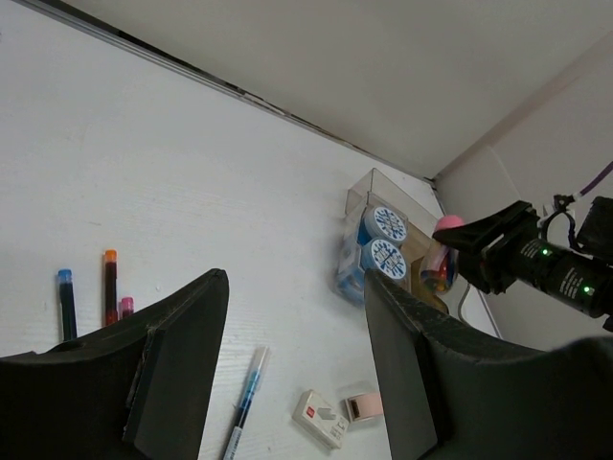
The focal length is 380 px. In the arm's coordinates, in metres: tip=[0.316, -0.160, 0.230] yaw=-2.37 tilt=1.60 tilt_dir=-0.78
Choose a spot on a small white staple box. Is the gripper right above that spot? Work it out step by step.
Small white staple box: at (316, 416)
Going straight down, the gripper lands at: (130, 410)
Error right in the image ≈ 0.169 m
Error up in the image ≈ 0.021 m
Image right, in the arm's axes = (cos(yaw), sin(yaw)) = (cos(-2.37), sin(-2.37)) = (-0.717, -0.697)
Image up, in the arm's axes = (-sin(yaw), cos(yaw)) = (0.697, -0.717)
Move = error right × image right + error up × image up = 0.169 × (-0.717, -0.697) + 0.021 × (0.697, -0.717) = (-0.107, -0.133) m
Goal = tip + move = (0.316, -0.160) + (-0.107, -0.133) = (0.209, -0.293) m
Distance to move = √((-0.107)² + (-0.133)²) = 0.171 m
Lined up (within 0.02 m)? 0.171 ≥ 0.02, so no
